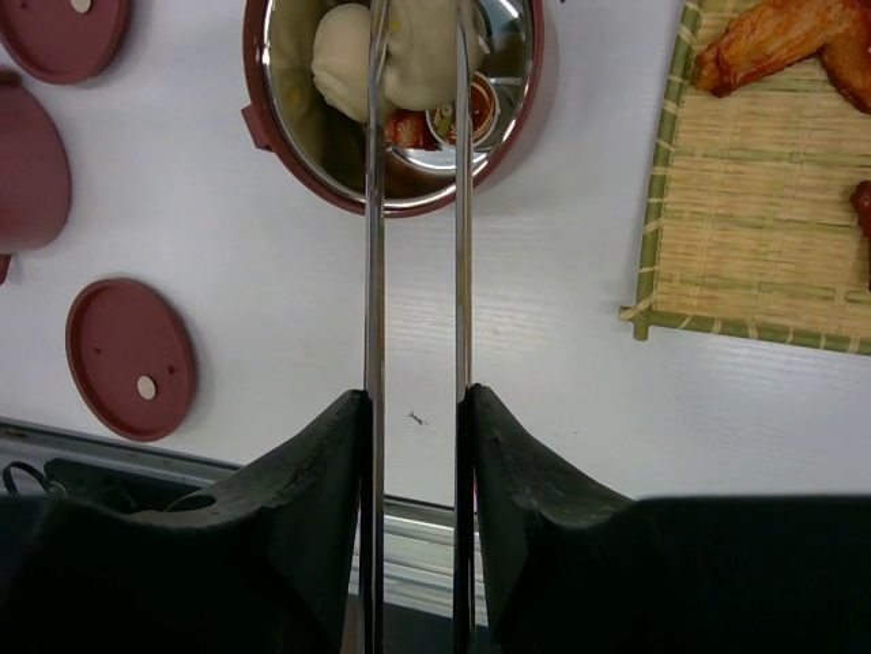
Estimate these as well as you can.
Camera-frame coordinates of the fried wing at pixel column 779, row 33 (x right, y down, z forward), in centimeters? 15.6, -13.6, 24.3
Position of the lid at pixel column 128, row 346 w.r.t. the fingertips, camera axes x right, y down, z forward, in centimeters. -26.5, -0.5, 31.6
